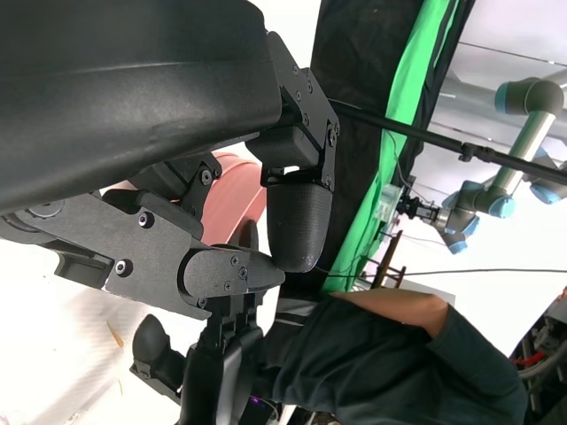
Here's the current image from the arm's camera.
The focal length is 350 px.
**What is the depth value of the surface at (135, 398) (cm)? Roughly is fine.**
41 cm.

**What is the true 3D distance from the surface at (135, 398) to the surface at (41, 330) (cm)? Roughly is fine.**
21 cm.

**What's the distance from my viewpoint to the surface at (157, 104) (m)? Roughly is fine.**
0.07 m.

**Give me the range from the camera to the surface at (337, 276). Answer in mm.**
1019 mm.

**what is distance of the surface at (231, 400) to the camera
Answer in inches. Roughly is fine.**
10 in.

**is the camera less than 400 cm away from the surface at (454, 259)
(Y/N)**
Y.

